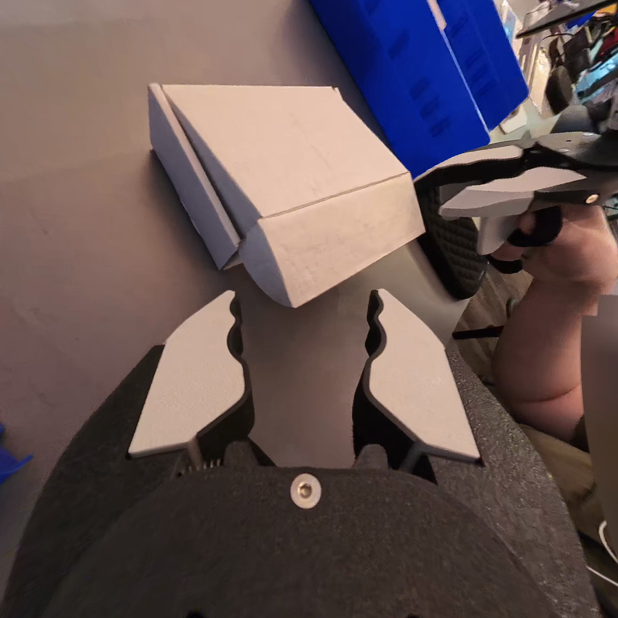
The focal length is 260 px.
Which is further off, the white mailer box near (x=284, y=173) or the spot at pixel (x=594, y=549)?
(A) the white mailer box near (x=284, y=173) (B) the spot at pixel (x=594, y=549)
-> B
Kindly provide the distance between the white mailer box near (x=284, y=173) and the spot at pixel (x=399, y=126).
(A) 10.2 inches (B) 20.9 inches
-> A
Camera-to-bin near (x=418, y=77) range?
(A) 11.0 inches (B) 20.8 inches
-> A
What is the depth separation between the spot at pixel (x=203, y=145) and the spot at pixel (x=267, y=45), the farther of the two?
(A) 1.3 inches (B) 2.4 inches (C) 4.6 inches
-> C
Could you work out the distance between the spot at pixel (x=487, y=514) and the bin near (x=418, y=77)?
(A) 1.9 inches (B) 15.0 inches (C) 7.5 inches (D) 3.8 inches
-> B
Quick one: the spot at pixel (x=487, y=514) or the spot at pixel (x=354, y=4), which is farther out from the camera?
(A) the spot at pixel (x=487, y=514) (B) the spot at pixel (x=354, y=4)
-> B
